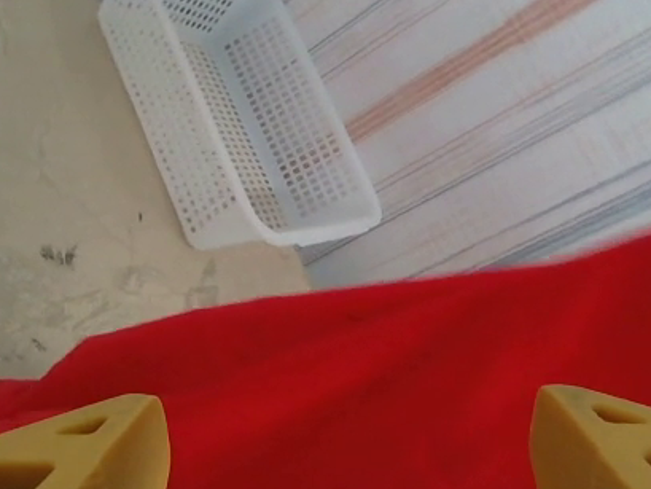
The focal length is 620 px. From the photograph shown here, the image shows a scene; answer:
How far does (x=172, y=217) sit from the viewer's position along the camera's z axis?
0.603 m

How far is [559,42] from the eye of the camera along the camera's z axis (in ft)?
2.142

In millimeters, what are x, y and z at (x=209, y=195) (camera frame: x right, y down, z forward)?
(-104, -45, 557)

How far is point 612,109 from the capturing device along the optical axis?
2.107 feet

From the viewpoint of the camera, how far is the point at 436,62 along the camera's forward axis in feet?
2.346

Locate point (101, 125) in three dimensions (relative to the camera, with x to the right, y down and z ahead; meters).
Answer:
(-0.209, -0.112, 0.575)

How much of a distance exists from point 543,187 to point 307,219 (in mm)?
277

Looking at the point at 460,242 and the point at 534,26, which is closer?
the point at 534,26

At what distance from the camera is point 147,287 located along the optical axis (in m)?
0.540

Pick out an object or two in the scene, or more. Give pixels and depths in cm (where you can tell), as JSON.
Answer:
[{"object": "white mesh basket", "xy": [234, 99]}, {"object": "red cloth", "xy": [362, 370], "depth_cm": 18.1}]

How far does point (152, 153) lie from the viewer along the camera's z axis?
61.6 centimetres

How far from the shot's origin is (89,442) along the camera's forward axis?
0.255ft

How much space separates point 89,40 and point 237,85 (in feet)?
0.702

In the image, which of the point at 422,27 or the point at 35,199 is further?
the point at 422,27

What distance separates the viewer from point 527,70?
2.206ft

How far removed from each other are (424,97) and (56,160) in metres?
0.417

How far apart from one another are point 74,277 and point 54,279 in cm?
1.7

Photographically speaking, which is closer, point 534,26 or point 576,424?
point 576,424
